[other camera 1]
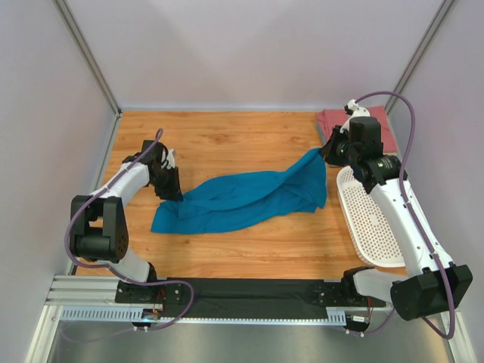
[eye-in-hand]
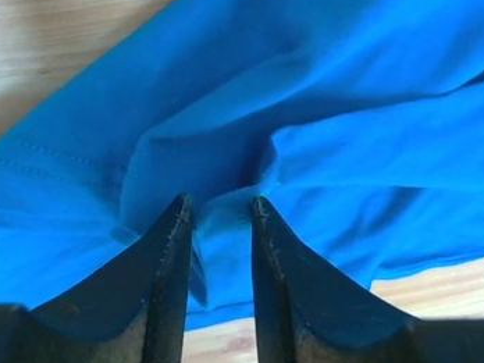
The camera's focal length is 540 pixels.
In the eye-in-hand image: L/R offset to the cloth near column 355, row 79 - right: 4 centimetres
